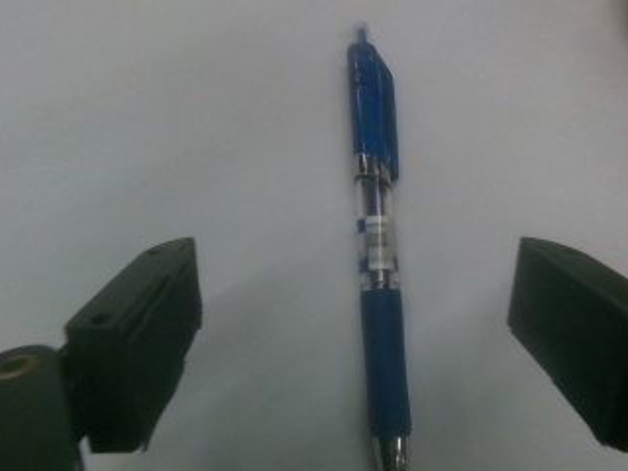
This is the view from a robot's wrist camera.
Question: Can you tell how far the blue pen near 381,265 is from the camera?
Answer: The range from the camera to the blue pen near 381,265 is 5.0 in.

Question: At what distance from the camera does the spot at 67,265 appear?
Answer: The depth of the spot at 67,265 is 5.1 in.

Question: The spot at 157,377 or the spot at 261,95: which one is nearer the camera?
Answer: Measured from the camera, the closer of the spot at 157,377 and the spot at 261,95 is the spot at 157,377.

